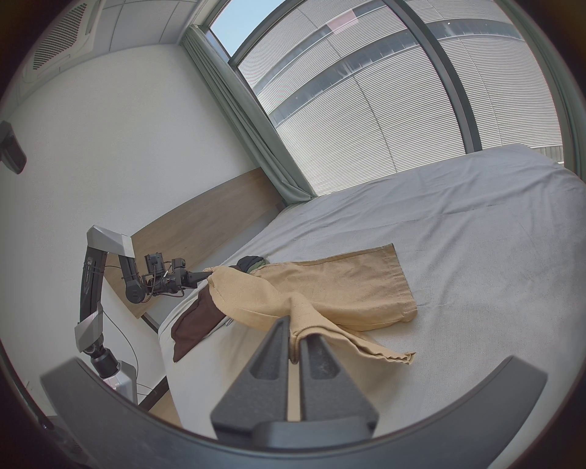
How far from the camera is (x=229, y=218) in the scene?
114.8cm

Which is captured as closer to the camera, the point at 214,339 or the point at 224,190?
the point at 214,339

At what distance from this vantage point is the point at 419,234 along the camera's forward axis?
0.353 m

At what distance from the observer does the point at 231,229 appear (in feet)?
3.750

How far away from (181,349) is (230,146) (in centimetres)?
148.2

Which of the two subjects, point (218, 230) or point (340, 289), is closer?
point (340, 289)

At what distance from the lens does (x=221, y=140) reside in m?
1.201

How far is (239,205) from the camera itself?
122.4 centimetres

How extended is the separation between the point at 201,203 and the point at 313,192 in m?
0.916

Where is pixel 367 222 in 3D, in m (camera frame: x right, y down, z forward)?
(0.282, -0.046, 0.556)

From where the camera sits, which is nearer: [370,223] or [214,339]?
[214,339]

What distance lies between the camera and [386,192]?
700mm

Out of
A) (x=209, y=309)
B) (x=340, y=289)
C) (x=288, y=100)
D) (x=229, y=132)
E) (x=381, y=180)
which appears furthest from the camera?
(x=229, y=132)

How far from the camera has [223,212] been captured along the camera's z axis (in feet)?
3.662

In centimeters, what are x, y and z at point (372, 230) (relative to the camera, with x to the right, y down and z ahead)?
(27.1, -1.6, 49.6)

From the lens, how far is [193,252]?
91.7 centimetres

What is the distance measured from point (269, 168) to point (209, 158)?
519mm

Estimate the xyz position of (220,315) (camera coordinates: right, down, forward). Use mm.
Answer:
(-241, 272, 467)

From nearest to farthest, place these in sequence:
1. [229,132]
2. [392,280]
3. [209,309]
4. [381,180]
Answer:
[392,280] < [209,309] < [381,180] < [229,132]

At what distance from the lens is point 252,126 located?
46.61 inches

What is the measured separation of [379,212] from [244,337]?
63.2 centimetres

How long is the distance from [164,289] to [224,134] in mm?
1394

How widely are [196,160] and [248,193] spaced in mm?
509
